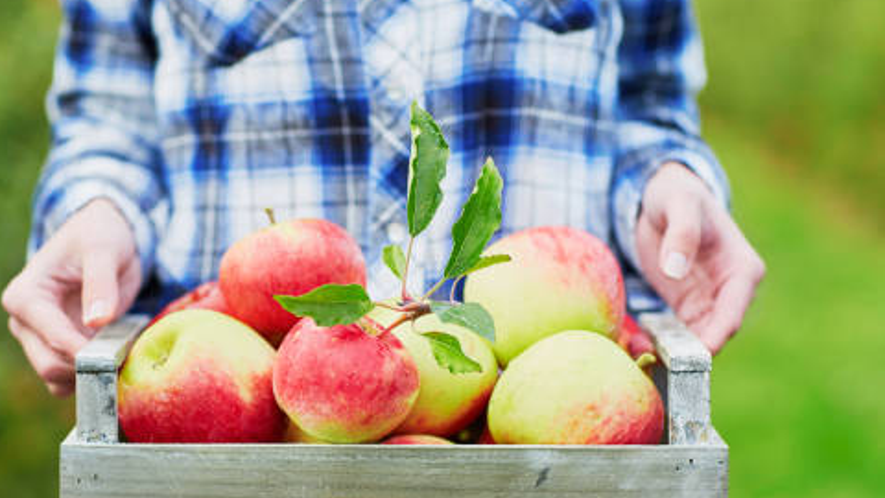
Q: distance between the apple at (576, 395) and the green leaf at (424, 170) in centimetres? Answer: 14.7
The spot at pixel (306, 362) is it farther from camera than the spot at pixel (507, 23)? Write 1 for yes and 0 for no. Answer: 0
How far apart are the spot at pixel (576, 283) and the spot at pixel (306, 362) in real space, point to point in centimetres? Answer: 18.3
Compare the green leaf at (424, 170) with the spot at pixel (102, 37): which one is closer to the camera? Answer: green leaf at (424, 170)
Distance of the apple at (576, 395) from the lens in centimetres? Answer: 101.9
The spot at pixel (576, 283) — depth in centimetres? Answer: 108.5
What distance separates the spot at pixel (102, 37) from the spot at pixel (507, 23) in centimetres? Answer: 29.8
